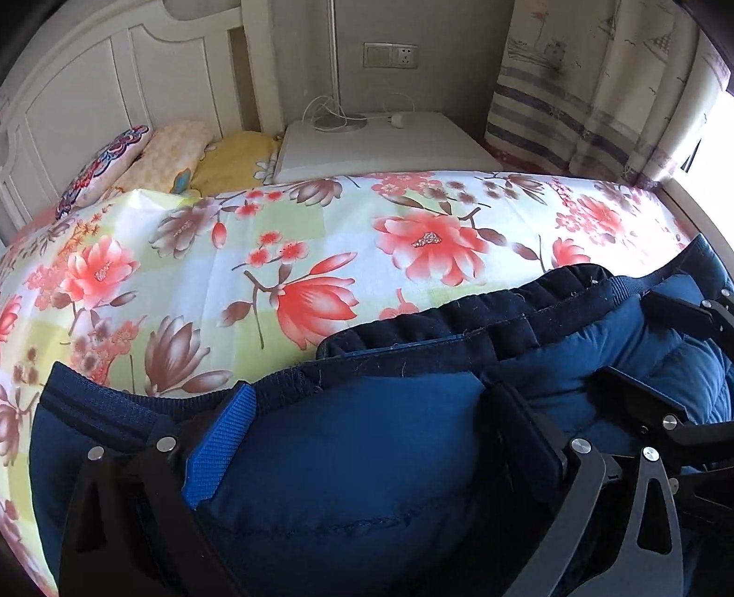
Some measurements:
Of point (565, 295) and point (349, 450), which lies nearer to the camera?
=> point (349, 450)
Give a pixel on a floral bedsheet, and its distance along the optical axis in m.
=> (275, 258), 0.186m
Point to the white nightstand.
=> (381, 147)
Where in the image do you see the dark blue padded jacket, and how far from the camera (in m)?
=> (358, 454), 0.085m
